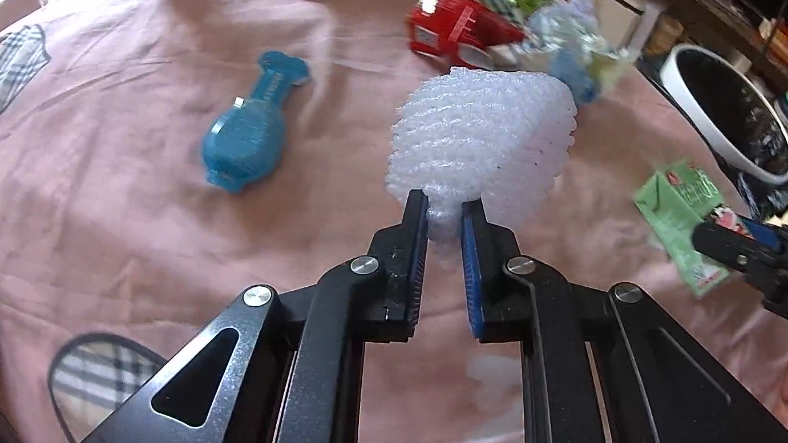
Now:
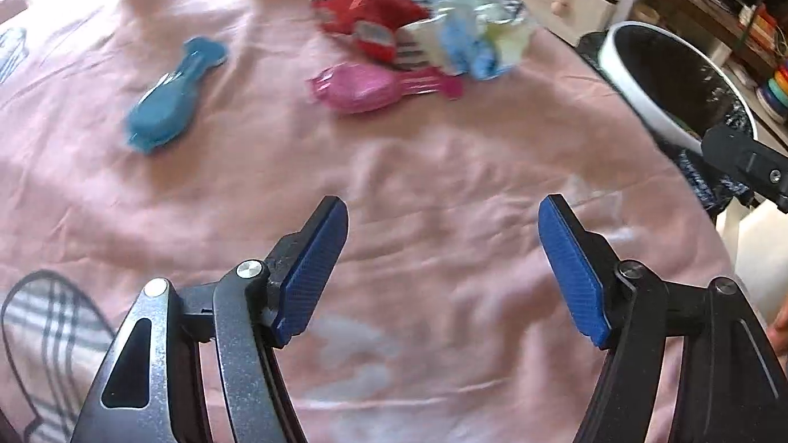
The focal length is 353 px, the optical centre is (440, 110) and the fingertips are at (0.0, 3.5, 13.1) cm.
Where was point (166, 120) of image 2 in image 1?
[257, 153]
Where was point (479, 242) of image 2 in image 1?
[598, 266]
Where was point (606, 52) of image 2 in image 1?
[668, 76]
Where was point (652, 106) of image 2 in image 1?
[715, 131]
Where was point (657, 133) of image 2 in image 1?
[720, 156]
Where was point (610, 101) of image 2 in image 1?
[683, 127]
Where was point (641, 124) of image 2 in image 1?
[707, 147]
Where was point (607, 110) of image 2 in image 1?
[680, 135]
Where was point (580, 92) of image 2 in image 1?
[655, 117]
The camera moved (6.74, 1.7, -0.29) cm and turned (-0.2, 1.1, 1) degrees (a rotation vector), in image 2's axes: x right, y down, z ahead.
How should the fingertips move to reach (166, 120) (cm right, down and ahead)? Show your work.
Match in image 1: (257, 153)
Lens distortion: too large to triangulate
Estimated depth ≈ 16.6 cm
Right of the camera ≈ -16.6 cm
Down from the camera ≈ 0.6 cm
From the fingertips = (right, down, depth) − fingertips = (-16.6, 0.6, 16.6) − (0.0, 3.5, 13.1) = (-16.6, -2.9, 3.5) cm
Would closing now pinch that exact spot? no
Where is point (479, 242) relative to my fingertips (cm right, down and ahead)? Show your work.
Match in image 1: (598, 266)
Lens distortion: too large to triangulate
Estimated depth ≈ 17.3 cm
Right of the camera ≈ 2.0 cm
Down from the camera ≈ 6.8 cm
From the fingertips = (right, down, depth) − fingertips = (2.0, 6.8, 17.3) − (0.0, 3.5, 13.1) = (2.0, 3.3, 4.2) cm
Would closing now pinch that exact spot? no
